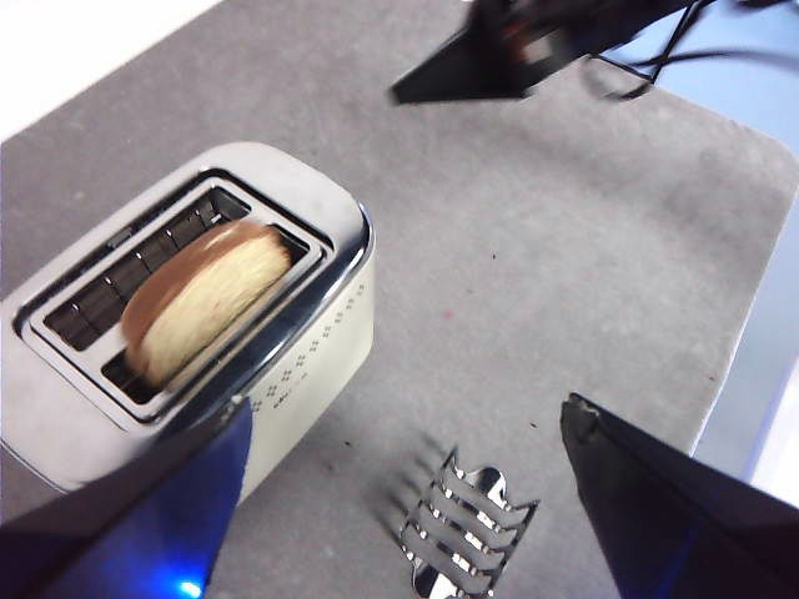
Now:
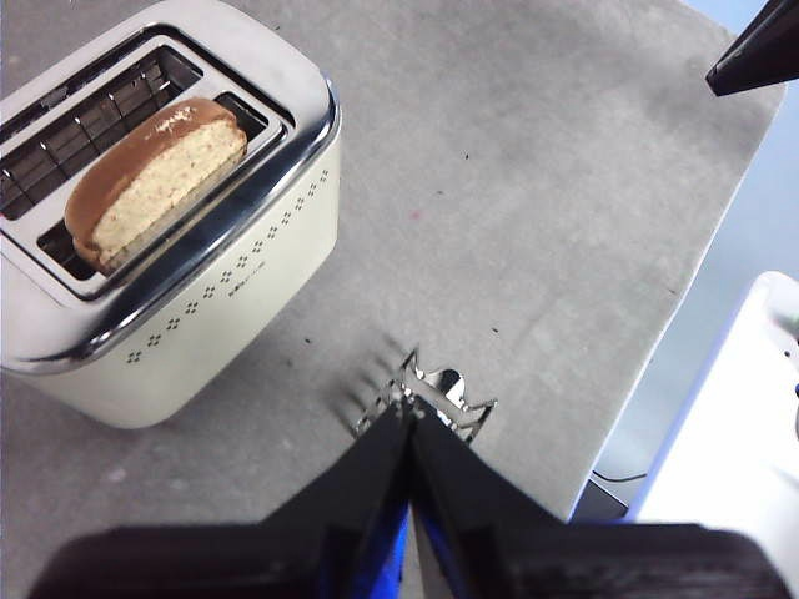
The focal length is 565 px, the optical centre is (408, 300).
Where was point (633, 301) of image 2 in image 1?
[671, 390]
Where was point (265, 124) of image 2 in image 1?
[306, 249]
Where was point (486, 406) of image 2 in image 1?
[529, 505]
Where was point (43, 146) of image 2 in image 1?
[108, 280]
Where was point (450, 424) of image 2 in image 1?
[493, 526]
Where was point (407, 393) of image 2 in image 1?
[448, 494]
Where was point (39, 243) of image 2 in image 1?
[103, 371]
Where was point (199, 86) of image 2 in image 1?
[247, 219]
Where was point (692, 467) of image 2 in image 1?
hidden
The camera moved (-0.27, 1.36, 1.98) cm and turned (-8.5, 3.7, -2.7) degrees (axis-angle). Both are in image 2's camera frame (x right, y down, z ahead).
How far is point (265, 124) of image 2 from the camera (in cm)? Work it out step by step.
In image 1: (306, 249)
Lens distortion: small
With the camera's turn undone = (306, 249) rotated by (8.5, -3.7, 2.7) degrees = (269, 155)
Parallax in y = 155 - 124 = 31 px
Pixels from centre = 155 - 300 = -145 px
Depth = (focal length × move down - pixels from centre × move ahead) / parallax = (565 × 1.36 - (-145) × 1.98) / 31 = (768.4 - (-287.1)) / 31 = 1055.5 / 31 = 34.0 cm
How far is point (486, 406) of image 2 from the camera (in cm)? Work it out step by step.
In image 1: (529, 505)
Lens distortion: small
With the camera's turn undone = (529, 505) rotated by (8.5, -3.7, 2.7) degrees = (480, 417)
Parallax in y = 417 - 406 = 11 px
Pixels from centre = 417 - 300 = 117 px
Depth = (focal length × move down - pixels from centre × move ahead) / parallax = (565 × 1.36 - 117 × 1.98) / 11 = (768.4 - 231.66) / 11 = 536.74 / 11 = 48.8 cm
